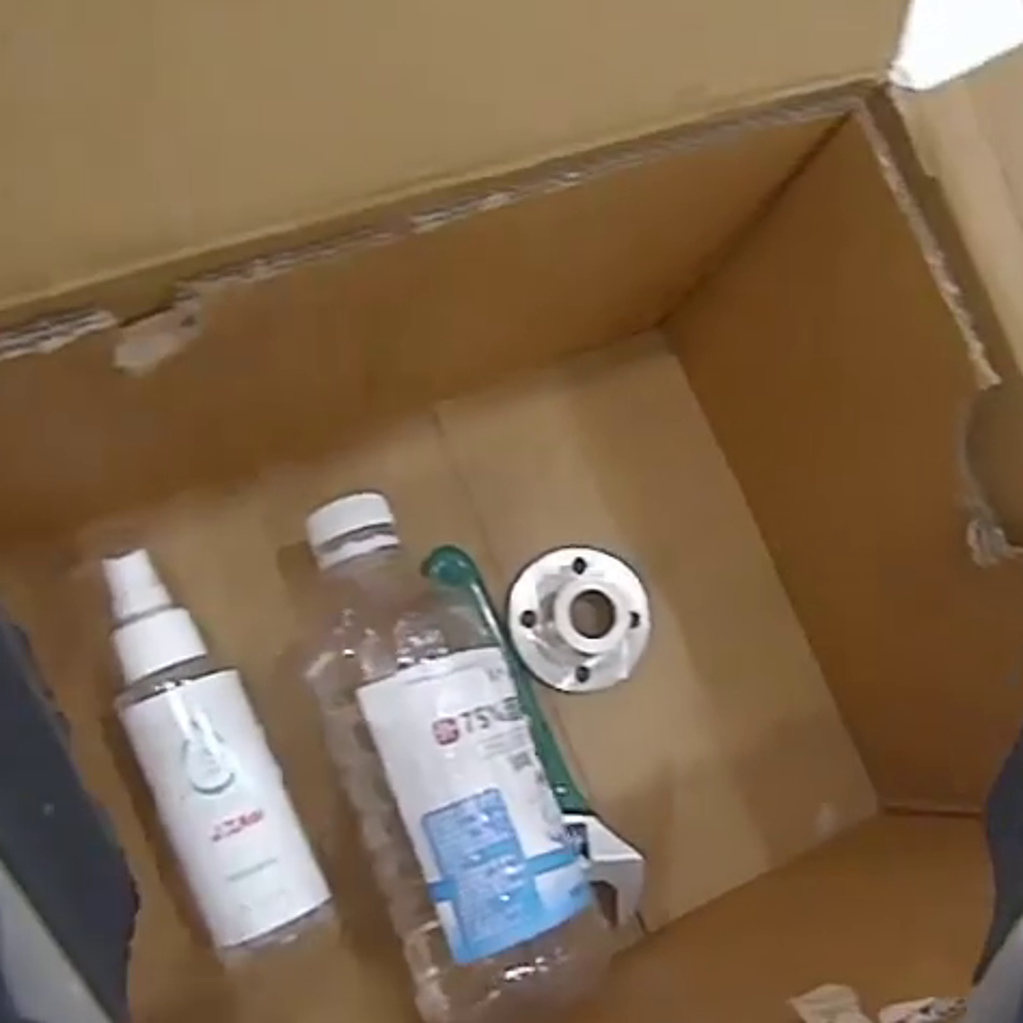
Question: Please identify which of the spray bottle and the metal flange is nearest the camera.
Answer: Measured from the camera, the closer of the spray bottle and the metal flange is the spray bottle.

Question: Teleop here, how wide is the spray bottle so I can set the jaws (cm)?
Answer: For the spray bottle, the width is 4.0 cm.

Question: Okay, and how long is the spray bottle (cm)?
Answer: The actual length of the spray bottle is close to 13.9 cm.

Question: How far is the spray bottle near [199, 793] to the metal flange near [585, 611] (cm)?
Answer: As the crow flies, the spray bottle to the metal flange is 15.7 cm.

